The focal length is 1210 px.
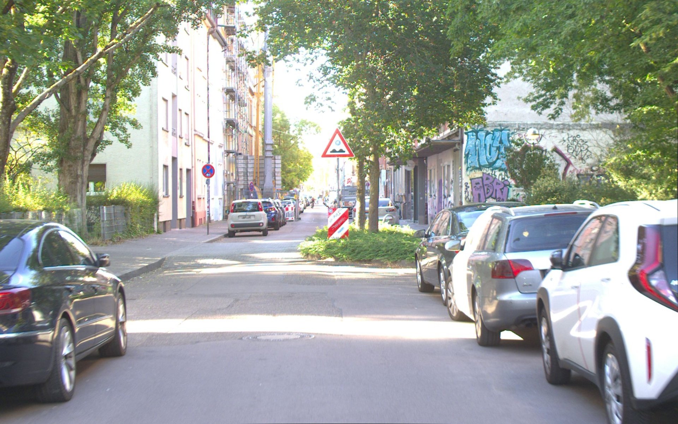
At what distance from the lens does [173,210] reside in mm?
49383

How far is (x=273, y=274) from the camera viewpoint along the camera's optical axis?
24262 millimetres

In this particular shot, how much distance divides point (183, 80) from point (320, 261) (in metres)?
26.5

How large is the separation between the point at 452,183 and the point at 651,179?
30493 millimetres

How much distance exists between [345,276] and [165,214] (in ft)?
80.9

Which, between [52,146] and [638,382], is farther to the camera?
[52,146]

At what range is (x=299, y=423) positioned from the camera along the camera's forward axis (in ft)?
26.9

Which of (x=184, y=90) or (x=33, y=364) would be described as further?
(x=184, y=90)

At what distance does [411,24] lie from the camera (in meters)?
32.4

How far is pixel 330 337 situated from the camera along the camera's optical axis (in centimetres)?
1316

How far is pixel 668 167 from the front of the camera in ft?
87.5

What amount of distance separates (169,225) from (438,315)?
32.9 m

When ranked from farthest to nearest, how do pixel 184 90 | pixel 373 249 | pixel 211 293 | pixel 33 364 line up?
pixel 184 90 > pixel 373 249 > pixel 211 293 > pixel 33 364

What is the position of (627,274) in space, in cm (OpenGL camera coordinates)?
(185, -42, -771)

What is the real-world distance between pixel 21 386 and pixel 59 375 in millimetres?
483

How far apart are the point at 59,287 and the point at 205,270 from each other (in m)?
17.7

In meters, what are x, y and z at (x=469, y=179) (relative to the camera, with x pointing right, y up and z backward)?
(5.44, 1.16, -49.78)

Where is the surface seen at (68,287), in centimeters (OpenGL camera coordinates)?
(-205, -61, -925)

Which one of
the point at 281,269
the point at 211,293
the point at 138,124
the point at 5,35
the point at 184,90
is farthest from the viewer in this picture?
the point at 184,90

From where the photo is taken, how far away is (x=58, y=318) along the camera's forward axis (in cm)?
883

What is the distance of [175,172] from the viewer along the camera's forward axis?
51.7 m

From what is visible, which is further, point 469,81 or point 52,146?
point 52,146

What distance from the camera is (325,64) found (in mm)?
33617
